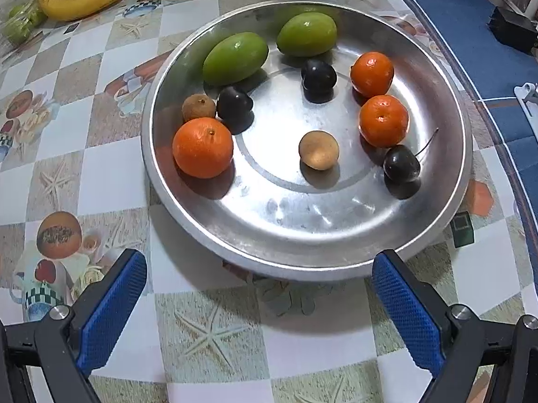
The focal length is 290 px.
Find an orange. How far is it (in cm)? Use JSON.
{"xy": [202, 144], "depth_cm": 17.1}
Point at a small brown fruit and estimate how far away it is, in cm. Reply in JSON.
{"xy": [197, 106], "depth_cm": 19.6}
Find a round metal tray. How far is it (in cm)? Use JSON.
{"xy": [275, 216], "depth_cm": 18.1}
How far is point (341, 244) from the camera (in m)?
0.17
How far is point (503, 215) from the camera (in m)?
0.16
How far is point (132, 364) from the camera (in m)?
0.14
